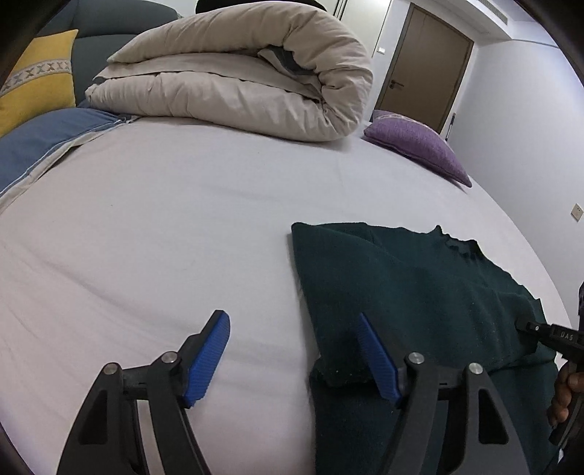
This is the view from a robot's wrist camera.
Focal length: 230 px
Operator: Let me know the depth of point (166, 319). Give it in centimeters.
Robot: about 13.7 centimeters
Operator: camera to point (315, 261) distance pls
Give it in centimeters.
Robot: about 18.9 centimeters
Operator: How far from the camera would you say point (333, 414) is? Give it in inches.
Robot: about 4.4 inches
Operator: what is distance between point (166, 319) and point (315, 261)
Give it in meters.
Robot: about 0.127 meters
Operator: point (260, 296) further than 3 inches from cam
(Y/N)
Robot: Y
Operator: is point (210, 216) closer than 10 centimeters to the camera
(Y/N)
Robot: N
